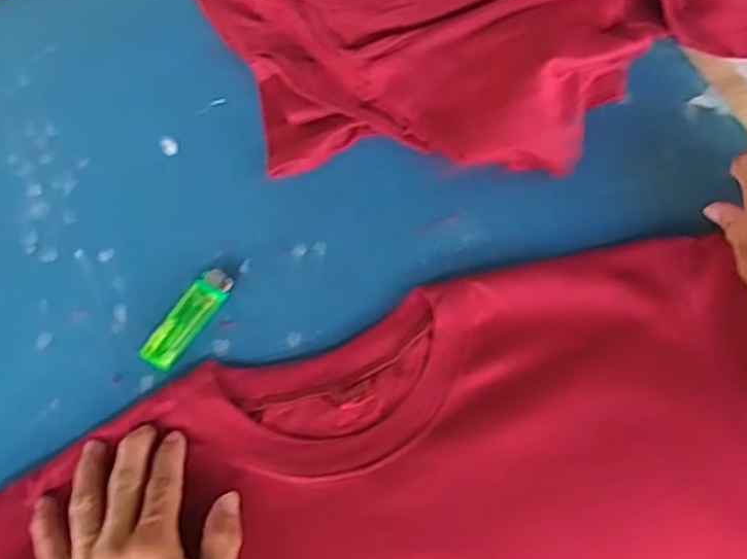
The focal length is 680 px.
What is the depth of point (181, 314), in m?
0.47
